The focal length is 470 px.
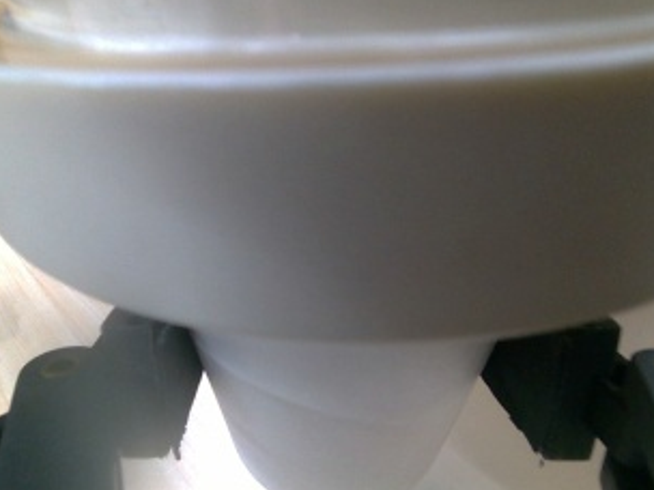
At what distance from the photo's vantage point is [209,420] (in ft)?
0.723

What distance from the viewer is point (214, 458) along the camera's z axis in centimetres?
20.3

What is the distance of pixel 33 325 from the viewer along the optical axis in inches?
10.75

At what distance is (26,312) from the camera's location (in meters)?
0.283

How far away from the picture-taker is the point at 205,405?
0.750 ft

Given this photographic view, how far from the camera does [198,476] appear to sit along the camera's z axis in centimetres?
19.6

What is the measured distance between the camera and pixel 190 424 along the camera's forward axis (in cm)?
21.8

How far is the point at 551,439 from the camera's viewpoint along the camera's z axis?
73 millimetres

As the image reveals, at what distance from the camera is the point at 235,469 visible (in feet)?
0.651
